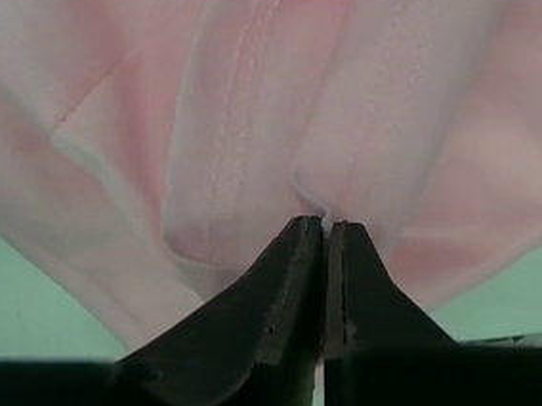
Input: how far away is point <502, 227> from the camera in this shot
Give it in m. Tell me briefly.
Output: Measured from the camera, point <502, 227> is 0.248 m away.
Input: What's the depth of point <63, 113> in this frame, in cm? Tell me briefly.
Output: Relative to the camera, point <63, 113> sits at a depth of 22.0 cm.
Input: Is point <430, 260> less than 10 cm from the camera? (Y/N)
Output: N
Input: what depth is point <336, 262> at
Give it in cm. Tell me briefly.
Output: Relative to the camera, point <336, 262> sits at a depth of 11.7 cm.
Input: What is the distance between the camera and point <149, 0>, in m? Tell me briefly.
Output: Looking through the camera, point <149, 0> is about 0.224 m away.
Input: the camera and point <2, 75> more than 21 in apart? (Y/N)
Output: N
